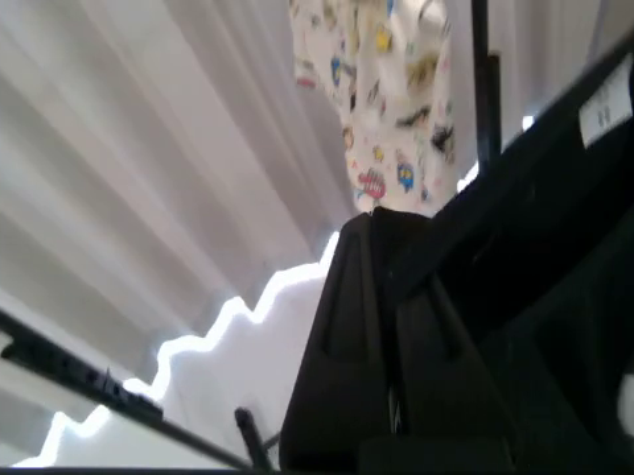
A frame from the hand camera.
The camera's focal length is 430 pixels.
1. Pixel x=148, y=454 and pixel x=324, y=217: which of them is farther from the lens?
Pixel x=324, y=217, it's more distant.
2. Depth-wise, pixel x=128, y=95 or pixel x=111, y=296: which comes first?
Pixel x=128, y=95.
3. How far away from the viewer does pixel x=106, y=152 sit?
Close to 1.11 metres.
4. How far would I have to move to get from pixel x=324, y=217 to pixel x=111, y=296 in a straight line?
roughly 0.74 metres
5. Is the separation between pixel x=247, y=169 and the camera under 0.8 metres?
No
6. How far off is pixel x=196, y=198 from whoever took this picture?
Its depth is about 1.32 metres.
